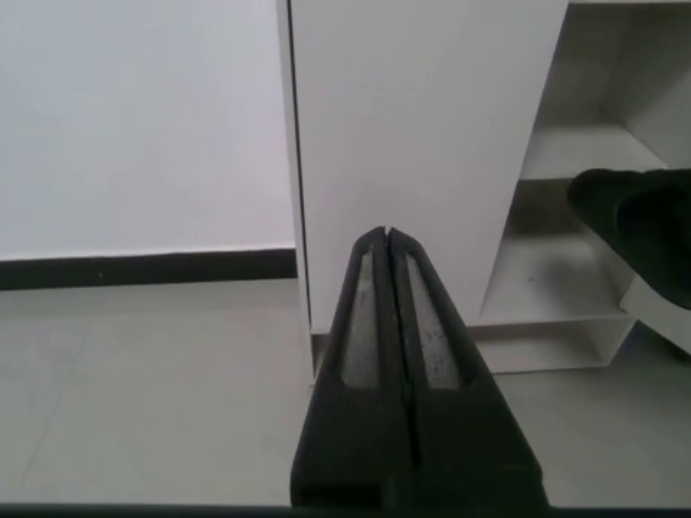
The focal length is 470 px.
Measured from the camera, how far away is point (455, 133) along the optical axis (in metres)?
0.43

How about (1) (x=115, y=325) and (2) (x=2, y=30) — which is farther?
(1) (x=115, y=325)

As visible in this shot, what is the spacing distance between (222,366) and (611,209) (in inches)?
21.36

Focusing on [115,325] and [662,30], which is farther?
[115,325]

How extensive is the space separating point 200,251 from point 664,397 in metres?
0.75

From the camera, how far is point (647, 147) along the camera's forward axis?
575 millimetres

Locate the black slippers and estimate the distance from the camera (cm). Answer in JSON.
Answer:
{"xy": [674, 236], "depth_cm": 36.0}

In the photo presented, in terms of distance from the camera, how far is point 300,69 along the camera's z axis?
37.8 cm

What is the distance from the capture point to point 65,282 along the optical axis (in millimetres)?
767

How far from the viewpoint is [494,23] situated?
371 mm

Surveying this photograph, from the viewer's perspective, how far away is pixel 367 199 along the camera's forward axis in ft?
1.53

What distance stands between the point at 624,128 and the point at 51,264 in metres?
0.87

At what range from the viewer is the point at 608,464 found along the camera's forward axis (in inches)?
24.17

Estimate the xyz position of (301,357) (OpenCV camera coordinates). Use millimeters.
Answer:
(-67, 149, 704)

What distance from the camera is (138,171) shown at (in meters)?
0.68

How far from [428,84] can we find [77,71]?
462 mm

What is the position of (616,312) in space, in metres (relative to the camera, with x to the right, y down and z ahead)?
(0.369, 0.074, 0.631)
